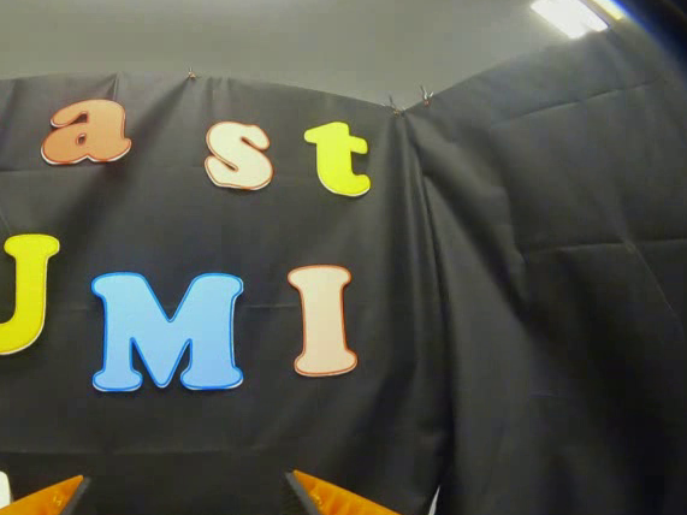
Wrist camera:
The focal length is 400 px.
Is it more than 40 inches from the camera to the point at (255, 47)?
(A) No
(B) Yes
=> (B) Yes
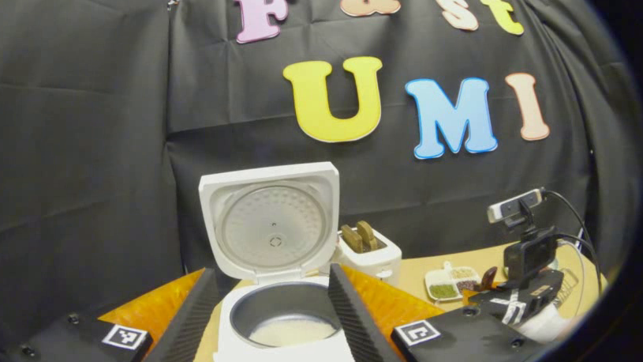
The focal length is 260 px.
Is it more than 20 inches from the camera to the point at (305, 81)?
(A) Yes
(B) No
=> (A) Yes
